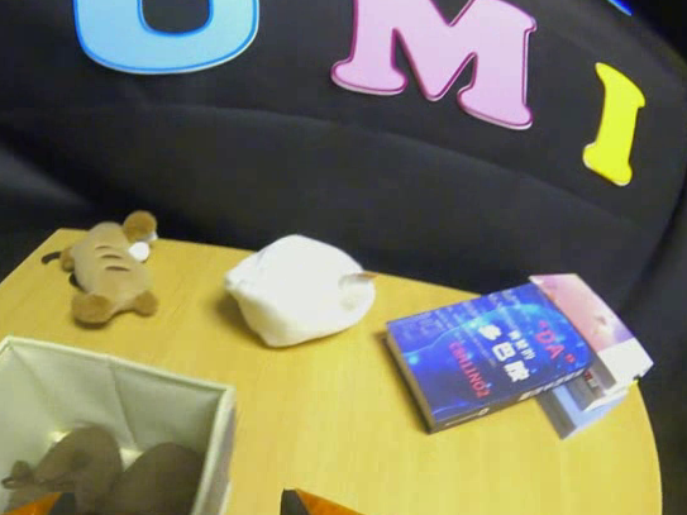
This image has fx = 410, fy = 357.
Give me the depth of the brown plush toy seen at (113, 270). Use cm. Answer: Roughly 51.0 cm from the viewpoint.
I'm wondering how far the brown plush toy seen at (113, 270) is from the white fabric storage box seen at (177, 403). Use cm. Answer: I'd say 34.1 cm.
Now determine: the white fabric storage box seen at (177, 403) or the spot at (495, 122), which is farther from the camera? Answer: The spot at (495, 122), it's more distant.
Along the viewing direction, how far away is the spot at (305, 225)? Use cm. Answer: Roughly 76.2 cm from the viewpoint.
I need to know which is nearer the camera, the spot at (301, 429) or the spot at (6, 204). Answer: Looks like the spot at (301, 429).
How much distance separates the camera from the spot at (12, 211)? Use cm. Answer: I'd say 70.8 cm.
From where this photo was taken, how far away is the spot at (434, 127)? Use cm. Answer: The camera is 66.8 cm from the spot at (434, 127).
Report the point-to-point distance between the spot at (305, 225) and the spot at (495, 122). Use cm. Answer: Approximately 42.3 cm.
